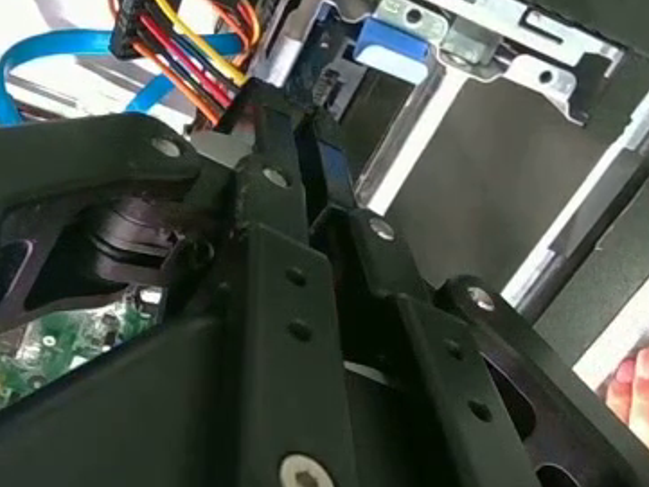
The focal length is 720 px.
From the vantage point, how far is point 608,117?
0.17m

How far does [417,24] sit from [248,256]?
0.308 ft

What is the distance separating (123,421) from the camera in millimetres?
69

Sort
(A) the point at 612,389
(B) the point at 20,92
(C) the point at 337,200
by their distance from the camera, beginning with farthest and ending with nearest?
1. (A) the point at 612,389
2. (B) the point at 20,92
3. (C) the point at 337,200

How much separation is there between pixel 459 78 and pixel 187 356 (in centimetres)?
11.8

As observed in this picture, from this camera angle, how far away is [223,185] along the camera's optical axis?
11.7 centimetres

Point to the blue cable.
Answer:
(54, 49)

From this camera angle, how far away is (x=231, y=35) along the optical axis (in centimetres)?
22.0

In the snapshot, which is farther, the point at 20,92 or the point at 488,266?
the point at 20,92

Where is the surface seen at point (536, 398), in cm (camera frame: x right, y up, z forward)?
(3.0, -2.2, 11.0)

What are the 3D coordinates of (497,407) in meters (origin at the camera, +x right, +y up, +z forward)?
(0.020, -0.019, 0.091)

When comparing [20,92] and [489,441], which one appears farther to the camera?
[20,92]

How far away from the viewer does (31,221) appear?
0.281 feet

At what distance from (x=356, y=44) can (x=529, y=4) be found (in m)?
0.04

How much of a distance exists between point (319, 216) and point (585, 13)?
0.07m

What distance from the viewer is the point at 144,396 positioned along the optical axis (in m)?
0.07

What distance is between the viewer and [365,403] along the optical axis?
0.09 meters

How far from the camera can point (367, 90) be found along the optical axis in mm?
176
